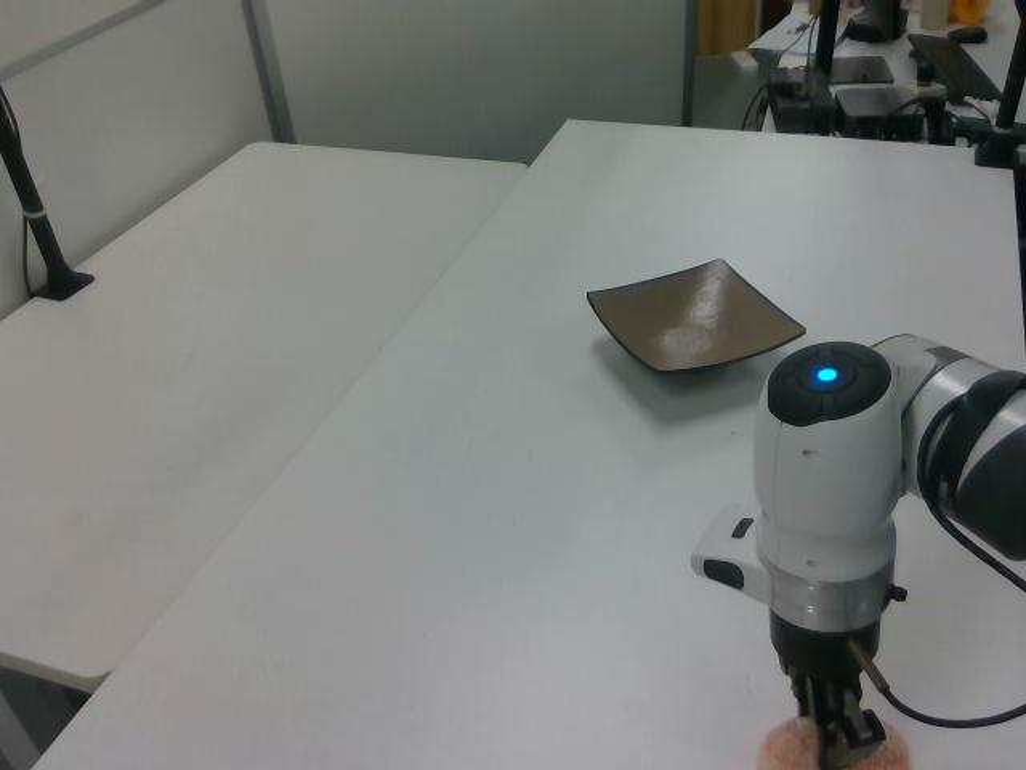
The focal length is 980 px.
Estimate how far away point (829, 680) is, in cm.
67.1
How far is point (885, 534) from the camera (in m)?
0.61
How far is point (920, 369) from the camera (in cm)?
60.0
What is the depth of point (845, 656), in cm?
65.7
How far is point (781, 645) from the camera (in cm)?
68.0
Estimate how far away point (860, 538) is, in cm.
58.9
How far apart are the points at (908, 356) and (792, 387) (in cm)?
8.7
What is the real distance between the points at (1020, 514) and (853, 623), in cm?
13.3
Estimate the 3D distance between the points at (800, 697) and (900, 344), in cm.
30.9
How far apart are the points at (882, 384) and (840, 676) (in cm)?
22.9
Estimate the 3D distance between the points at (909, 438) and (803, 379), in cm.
8.6
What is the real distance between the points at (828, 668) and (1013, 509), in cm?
18.1
